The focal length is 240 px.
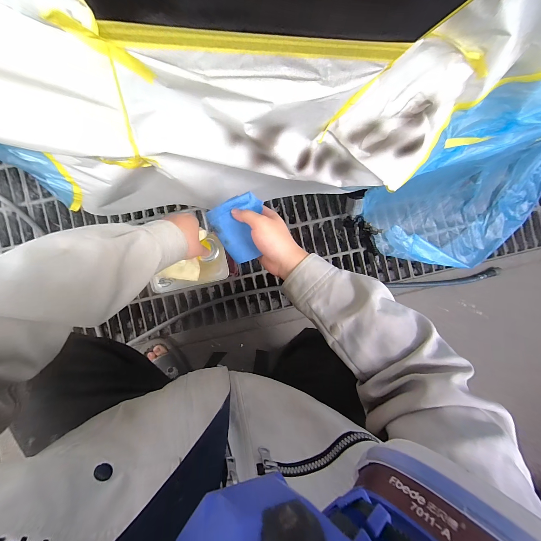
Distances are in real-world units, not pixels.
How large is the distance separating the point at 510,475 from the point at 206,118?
463 millimetres

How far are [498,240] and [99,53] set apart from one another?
42.12 inches

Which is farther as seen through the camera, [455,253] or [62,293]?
[455,253]

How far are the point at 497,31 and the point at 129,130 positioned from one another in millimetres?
405

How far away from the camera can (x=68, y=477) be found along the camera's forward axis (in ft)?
0.593

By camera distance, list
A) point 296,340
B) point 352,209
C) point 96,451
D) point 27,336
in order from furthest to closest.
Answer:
point 352,209
point 296,340
point 27,336
point 96,451

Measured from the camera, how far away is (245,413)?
291 millimetres

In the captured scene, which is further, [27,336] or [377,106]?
[377,106]

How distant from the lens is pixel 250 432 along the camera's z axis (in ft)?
0.874

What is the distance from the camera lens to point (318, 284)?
1.136 ft

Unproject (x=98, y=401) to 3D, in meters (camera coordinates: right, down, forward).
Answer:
(-0.296, 0.226, 0.420)

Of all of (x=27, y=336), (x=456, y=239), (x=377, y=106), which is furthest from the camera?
(x=456, y=239)

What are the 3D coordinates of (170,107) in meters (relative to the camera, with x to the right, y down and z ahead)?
(-0.119, -0.195, 0.291)

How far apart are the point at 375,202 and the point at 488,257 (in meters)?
0.443

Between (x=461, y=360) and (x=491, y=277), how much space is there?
2.316 feet

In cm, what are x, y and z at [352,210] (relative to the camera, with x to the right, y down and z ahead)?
(24.1, -17.6, 71.4)

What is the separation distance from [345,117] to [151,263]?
0.332 meters

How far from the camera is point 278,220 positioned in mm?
382

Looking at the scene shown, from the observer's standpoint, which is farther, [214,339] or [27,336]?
[214,339]

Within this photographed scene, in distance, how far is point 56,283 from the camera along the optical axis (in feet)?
0.801

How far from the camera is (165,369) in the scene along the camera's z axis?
70.4 cm

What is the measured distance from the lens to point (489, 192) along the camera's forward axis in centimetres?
74.7

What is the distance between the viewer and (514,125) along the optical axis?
0.354 m
